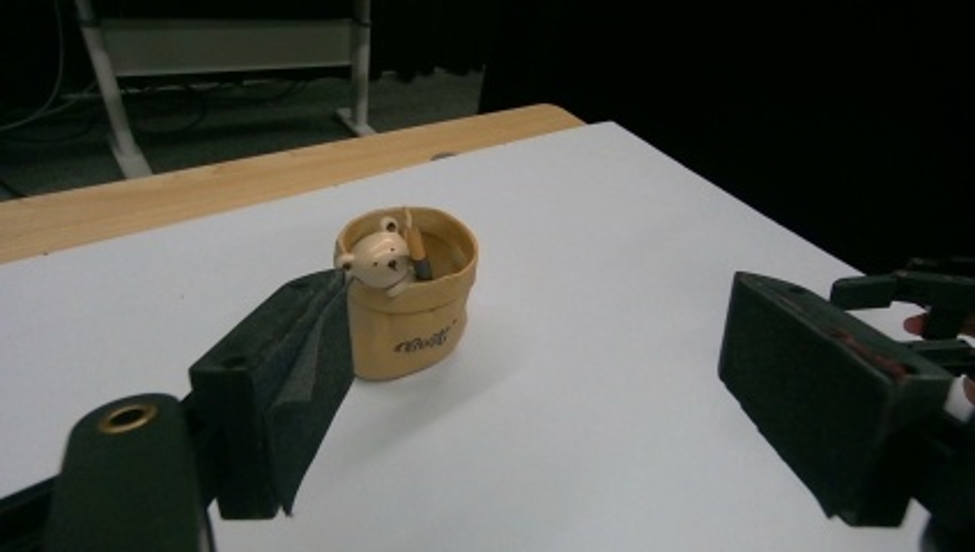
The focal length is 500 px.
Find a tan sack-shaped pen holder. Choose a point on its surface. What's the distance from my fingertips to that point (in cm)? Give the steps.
Where the fingertips would meet: at (530, 309), depth ~ 11.4 cm
Tan sack-shaped pen holder: at (408, 325), depth ~ 26.8 cm
Forward = object depth - fingertip depth = 26.8 - 11.4 = 15.4 cm
Right of the fingertips ~ -5.2 cm
Down from the fingertips ~ 1.9 cm
Distance = sqrt(forward**2 + right**2 + down**2) = sqrt(15.4**2 + (-5.2)**2 + 1.9**2) = 16.4 cm
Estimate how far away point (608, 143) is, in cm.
60.4
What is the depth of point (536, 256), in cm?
41.7
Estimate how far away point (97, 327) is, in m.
0.287
